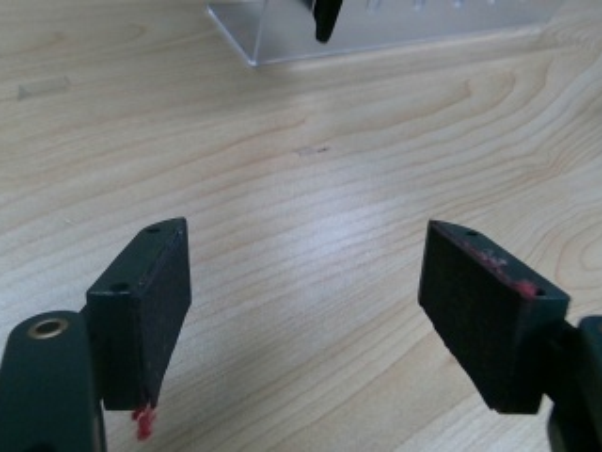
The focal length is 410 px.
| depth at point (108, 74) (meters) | 0.189 |
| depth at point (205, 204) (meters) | 0.163 |
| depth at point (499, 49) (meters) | 0.319 |
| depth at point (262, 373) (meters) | 0.132 |
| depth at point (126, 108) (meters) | 0.180 |
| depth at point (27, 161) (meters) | 0.149 |
